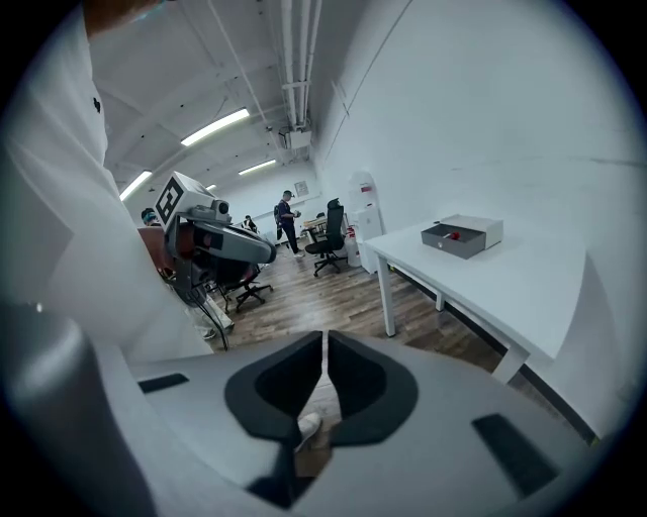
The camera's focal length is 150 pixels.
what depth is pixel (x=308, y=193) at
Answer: Its depth is about 162.8 in.
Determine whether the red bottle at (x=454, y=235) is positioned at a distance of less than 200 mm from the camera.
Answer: Nope.
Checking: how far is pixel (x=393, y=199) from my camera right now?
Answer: It's 47.9 in away.
